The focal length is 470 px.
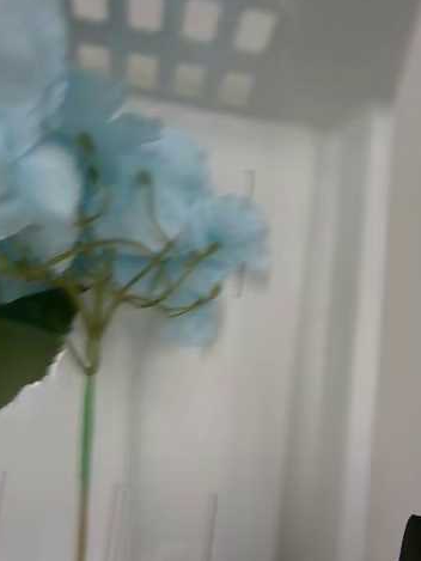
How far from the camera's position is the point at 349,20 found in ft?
0.690

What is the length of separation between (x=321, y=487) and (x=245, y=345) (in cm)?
8.4

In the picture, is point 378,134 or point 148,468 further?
point 378,134

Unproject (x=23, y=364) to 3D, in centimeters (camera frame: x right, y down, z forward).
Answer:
(-9.3, 4.2, 22.7)

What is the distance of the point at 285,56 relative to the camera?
23.2 cm

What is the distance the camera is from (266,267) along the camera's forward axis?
0.262 meters

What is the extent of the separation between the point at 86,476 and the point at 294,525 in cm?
11.0

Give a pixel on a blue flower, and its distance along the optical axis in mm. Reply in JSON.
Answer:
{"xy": [68, 205], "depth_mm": 162}

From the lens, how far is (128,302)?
23.5cm

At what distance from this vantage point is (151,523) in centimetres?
23.0

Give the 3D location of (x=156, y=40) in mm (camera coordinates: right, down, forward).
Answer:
(-26, -116, 229)

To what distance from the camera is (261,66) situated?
0.239 metres

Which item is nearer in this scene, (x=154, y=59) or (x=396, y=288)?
(x=154, y=59)

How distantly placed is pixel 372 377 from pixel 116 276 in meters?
0.137

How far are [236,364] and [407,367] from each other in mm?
106

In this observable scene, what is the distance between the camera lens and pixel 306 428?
0.250m

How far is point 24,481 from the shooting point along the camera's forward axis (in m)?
0.224

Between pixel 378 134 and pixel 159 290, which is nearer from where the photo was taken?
pixel 159 290
